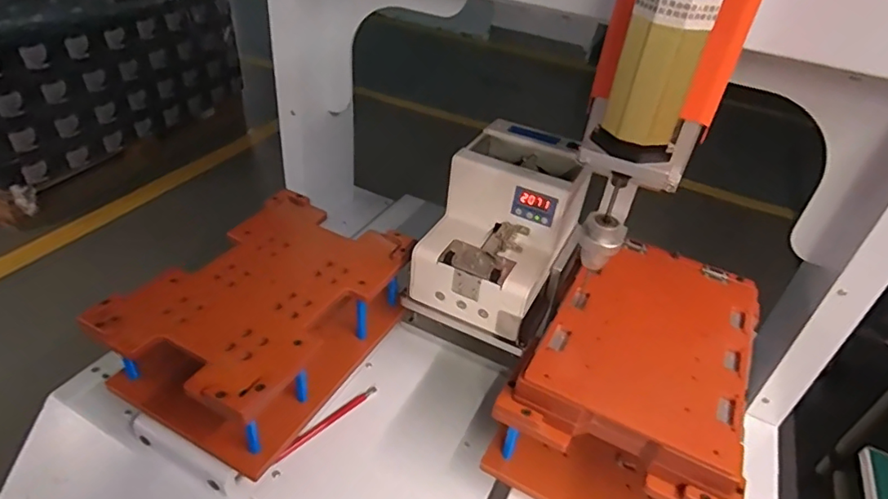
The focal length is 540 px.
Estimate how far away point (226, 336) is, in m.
0.518
